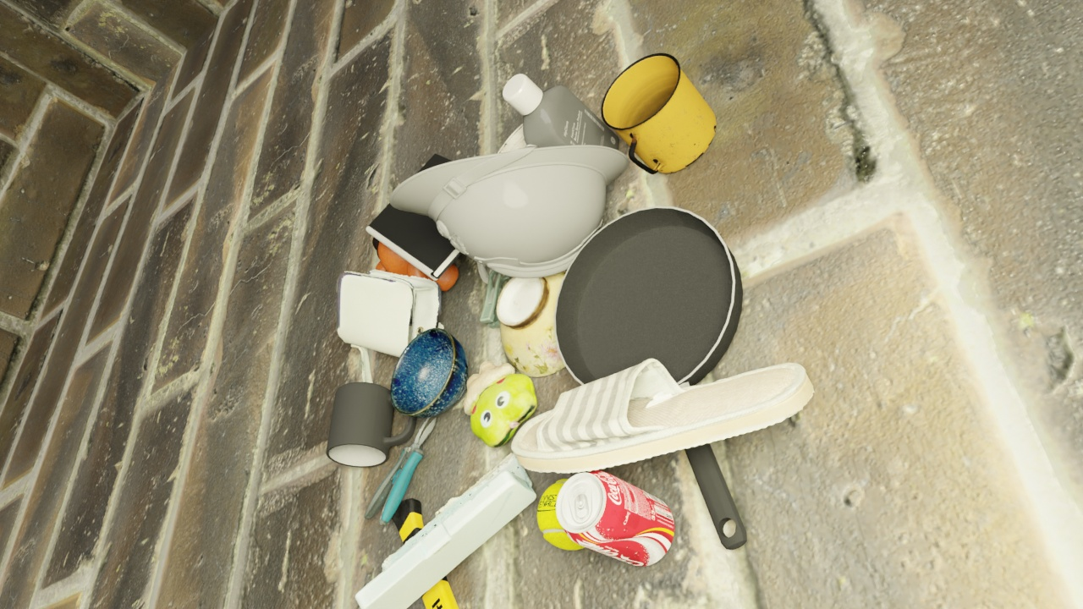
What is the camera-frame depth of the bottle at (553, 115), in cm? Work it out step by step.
Opposite edges: (506, 101), (615, 134)
True size parallel to the image plane ≈ 13.6 cm
Size in the image = sqrt((615 - 506)^2 + (134 - 101)^2) = 114 px
Focal length ≈ 780 px
Depth = focal length * true size / size in the image = 780 * 13.6 / 114 = 93.1 cm
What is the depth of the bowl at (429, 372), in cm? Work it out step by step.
Opposite edges: (430, 328), (429, 417)
True size parallel to the image plane ≈ 11.0 cm
Size in the image = sqrt((430 - 429)^2 + (417 - 328)^2) = 89 px
Depth = focal length * true size / size in the image = 780 * 11.0 / 89 = 96.4 cm
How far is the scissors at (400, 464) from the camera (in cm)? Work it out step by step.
Opposite edges: (435, 418), (364, 516)
True size parallel to the image plane ≈ 14.8 cm
Size in the image = sqrt((435 - 364)^2 + (516 - 418)^2) = 121 px
Depth = focal length * true size / size in the image = 780 * 14.8 / 121 = 95.4 cm
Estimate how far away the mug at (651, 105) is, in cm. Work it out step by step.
Opposite edges: (625, 69), (692, 163)
True size parallel to the image plane ≈ 13.1 cm
Size in the image = sqrt((692 - 625)^2 + (163 - 69)^2) = 115 px
Depth = focal length * true size / size in the image = 780 * 13.1 / 115 = 88.9 cm
